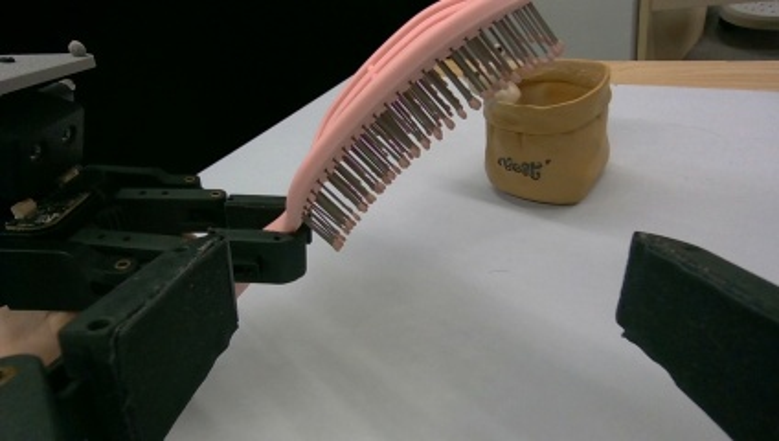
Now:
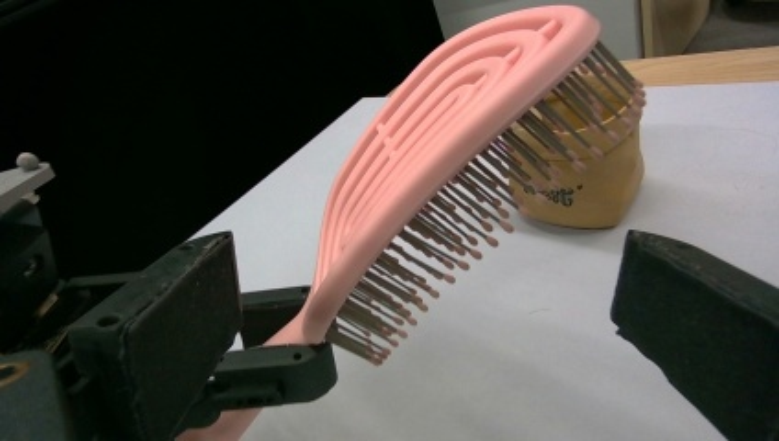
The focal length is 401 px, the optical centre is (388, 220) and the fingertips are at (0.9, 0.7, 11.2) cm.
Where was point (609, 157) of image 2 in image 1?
[576, 135]
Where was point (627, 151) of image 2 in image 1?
[593, 132]
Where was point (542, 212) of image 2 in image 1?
[511, 184]
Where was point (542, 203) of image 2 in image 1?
[512, 175]
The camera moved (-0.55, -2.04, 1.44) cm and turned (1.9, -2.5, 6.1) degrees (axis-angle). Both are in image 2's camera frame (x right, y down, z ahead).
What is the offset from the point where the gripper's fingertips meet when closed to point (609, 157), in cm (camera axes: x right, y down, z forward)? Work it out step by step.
Match in image 1: (576, 135)
Lens distortion: small
Corrected for the turn = (576, 135) rotated by (-1.9, 2.5, -6.1) degrees = (587, 126)
Parallax in y = 126 - 157 = -31 px
Pixels from centre = 126 - 220 = -94 px
Depth = (focal length * move down - pixels from centre * move ahead) / parallax = (401 * (-2.04) - (-94) * 1.44) / (-31) = (-818.04 - (-135.36)) / (-31) = -682.68 / (-31) = 22.0 cm
Right of the camera = (x - centre x) * depth / focal length = (609 - 388) * 22.0 / 401 = 12.1 cm
Down from the camera = (y - centre y) * depth / focal length = (157 - 220) * 22.0 / 401 = -3.5 cm
From the fingertips = (right, down, depth) - fingertips = (12.1, -3.5, 22.0) - (0.9, 0.7, 11.2) = (11.2, -4.2, 10.8) cm
If I closed now, would that point be between the fingertips? no
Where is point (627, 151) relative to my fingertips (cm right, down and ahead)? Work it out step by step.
Match in image 1: (593, 132)
Lens distortion: small
Corrected for the turn = (593, 132) rotated by (-1.9, 2.5, -6.1) degrees = (604, 121)
Parallax in y = 121 - 151 = -30 px
Pixels from centre = 121 - 220 = -99 px
Depth = (focal length * move down - pixels from centre * move ahead) / parallax = (401 * (-2.04) - (-99) * 1.44) / (-30) = (-818.04 - (-142.56)) / (-30) = -675.48 / (-30) = 22.5 cm
Right of the camera = (x - centre x) * depth / focal length = (627 - 388) * 22.5 / 401 = 13.4 cm
Down from the camera = (y - centre y) * depth / focal length = (151 - 220) * 22.5 / 401 = -3.9 cm
From the fingertips = (right, down, depth) - fingertips = (13.4, -3.9, 22.5) - (0.9, 0.7, 11.2) = (12.5, -4.6, 11.3) cm
If I closed now, would that point be between the fingertips? no
